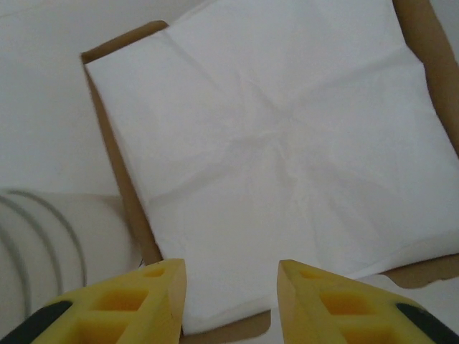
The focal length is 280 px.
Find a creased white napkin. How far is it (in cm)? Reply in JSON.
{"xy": [287, 143], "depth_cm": 17.9}
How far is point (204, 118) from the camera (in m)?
0.187
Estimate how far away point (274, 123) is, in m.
0.181
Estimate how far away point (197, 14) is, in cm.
18.7
